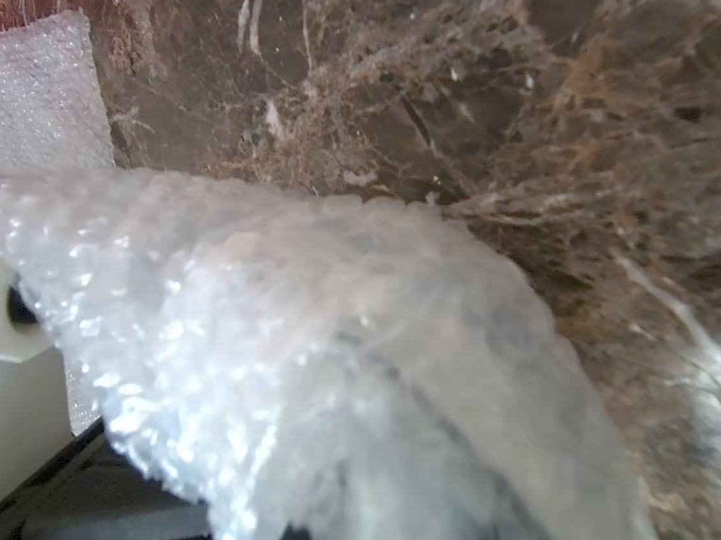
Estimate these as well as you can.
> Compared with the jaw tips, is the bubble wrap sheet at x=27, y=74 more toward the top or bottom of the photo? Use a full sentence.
The bubble wrap sheet at x=27, y=74 is closer to the top edge than the jaw tips.
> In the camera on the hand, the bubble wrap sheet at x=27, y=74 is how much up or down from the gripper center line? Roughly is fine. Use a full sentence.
On the wrist cam picture, the bubble wrap sheet at x=27, y=74 is away from where the fingers aim, vertically, by 5 cm up.
